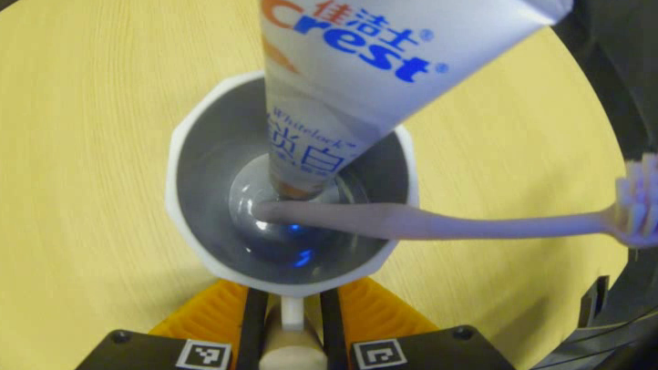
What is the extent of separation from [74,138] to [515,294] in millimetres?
407

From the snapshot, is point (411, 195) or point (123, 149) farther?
point (123, 149)

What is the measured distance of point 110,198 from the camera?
0.16 m

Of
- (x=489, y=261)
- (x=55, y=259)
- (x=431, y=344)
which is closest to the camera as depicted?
(x=431, y=344)

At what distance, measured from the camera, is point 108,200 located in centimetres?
15.7

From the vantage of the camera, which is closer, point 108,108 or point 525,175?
point 108,108

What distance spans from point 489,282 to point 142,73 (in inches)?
13.30

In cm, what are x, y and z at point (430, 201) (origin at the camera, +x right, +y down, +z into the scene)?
(7.7, 1.6, 21.1)

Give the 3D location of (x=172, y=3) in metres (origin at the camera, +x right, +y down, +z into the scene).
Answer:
(-0.126, -0.168, 0.170)

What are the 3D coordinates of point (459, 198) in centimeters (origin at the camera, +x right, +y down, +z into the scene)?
(10.5, 1.5, 21.8)

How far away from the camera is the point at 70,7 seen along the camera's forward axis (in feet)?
0.47

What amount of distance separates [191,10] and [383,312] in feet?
0.85

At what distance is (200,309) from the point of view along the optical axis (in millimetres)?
98

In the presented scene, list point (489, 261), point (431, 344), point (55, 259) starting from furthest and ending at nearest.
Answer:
point (489, 261) → point (55, 259) → point (431, 344)

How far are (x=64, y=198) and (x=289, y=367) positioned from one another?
7.80 inches

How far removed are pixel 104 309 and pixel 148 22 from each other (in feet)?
0.85

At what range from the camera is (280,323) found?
0.10 m

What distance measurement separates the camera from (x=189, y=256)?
0.17 m

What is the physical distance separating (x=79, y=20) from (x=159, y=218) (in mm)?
220

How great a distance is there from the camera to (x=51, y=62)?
0.460 feet

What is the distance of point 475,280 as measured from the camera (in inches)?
8.32

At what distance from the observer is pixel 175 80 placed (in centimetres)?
16.9

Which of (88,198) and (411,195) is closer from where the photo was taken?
(411,195)
